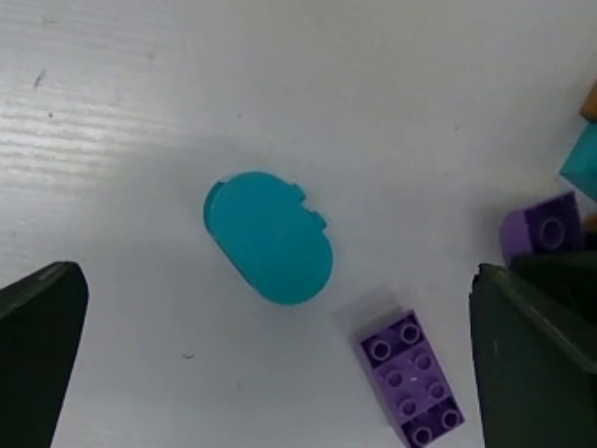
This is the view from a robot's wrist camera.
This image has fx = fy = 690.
**Distance of the purple brick at [413, 382] relative to the surface at [448, 415]?**
Roughly 26mm.

**Distance of the surface at [174, 211] relative to the surface at [457, 433]?**
Roughly 184mm.

**Distance of the surface at [53, 362] relative to the surface at [264, 67]?**
Roughly 216mm.

